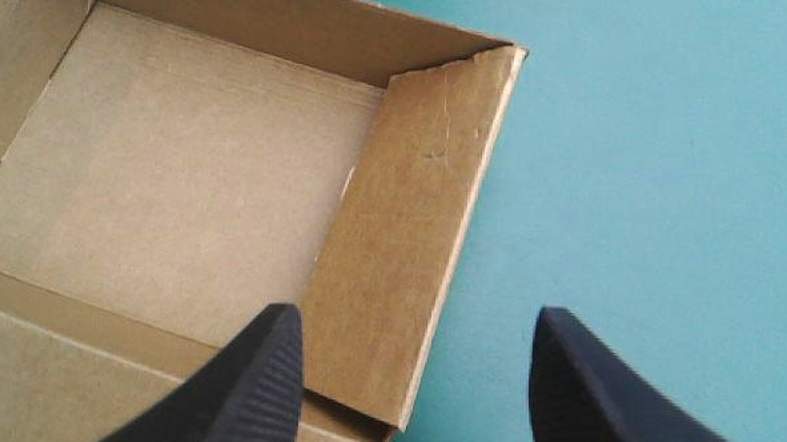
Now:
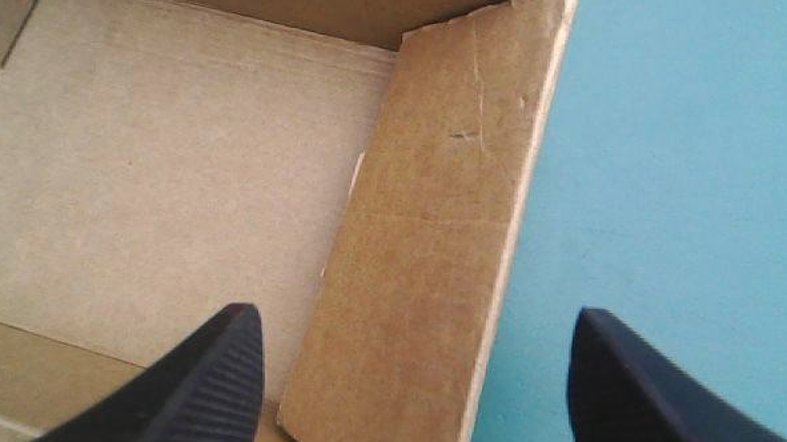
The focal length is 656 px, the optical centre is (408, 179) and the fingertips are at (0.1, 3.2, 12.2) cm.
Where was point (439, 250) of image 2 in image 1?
[409, 238]
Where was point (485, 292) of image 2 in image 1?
[441, 265]
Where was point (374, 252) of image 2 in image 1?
[359, 241]
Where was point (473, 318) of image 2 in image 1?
[431, 284]
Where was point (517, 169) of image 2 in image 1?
[470, 181]
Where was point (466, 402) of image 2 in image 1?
[423, 340]
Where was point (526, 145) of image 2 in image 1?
[478, 164]
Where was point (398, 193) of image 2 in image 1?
[380, 198]
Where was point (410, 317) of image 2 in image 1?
[385, 286]
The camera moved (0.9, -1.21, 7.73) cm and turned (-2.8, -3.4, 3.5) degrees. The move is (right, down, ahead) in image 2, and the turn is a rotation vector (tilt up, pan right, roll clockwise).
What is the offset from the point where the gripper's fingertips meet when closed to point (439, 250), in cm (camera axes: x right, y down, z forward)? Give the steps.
In image 1: (409, 238)
Lens distortion: small
Corrected for the turn = (409, 238) rotated by (2.8, 3.4, -3.5) degrees = (451, 205)
Parallax in y = 205 − 250 = -45 px
Pixels from centre = 205 − 179 = 26 px
Depth = (focal length × move down − pixels from centre × move ahead) ÷ parallax = (656 × (-1.21) − 26 × 7.73) ÷ (-45) = (-793.76 − 200.98) ÷ (-45) = -994.74 ÷ (-45) = 22.1 cm
Right of the camera = (x − centre x) × depth ÷ focal length = (439 − 408) × 22.1 ÷ 656 = 1.0 cm
Down from the camera = (y − centre y) × depth ÷ focal length = (250 − 179) × 22.1 ÷ 656 = 2.4 cm
From the fingertips = (right, down, depth) − fingertips = (1.0, 2.4, 22.1) − (0.1, 3.2, 12.2) = (0.9, -0.8, 9.9) cm
If I closed now, would that point be between the fingertips? no
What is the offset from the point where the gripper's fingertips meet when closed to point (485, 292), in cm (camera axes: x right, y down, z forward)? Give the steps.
In image 1: (441, 265)
Lens distortion: small
Corrected for the turn = (441, 265) rotated by (2.8, 3.4, -3.5) degrees = (484, 230)
Parallax in y = 230 − 292 = -62 px
Pixels from centre = 230 − 179 = 51 px
Depth = (focal length × move down − pixels from centre × move ahead) ÷ parallax = (656 × (-1.21) − 51 × 7.73) ÷ (-62) = (-793.76 − 394.23) ÷ (-62) = -1187.99 ÷ (-62) = 19.2 cm
Right of the camera = (x − centre x) × depth ÷ focal length = (485 − 408) × 19.2 ÷ 656 = 2.3 cm
Down from the camera = (y − centre y) × depth ÷ focal length = (292 − 179) × 19.2 ÷ 656 = 3.3 cm
From the fingertips = (right, down, depth) − fingertips = (2.3, 3.3, 19.2) − (0.1, 3.2, 12.2) = (2.2, 0.1, 7.0) cm
If I closed now, would that point be between the fingertips? no
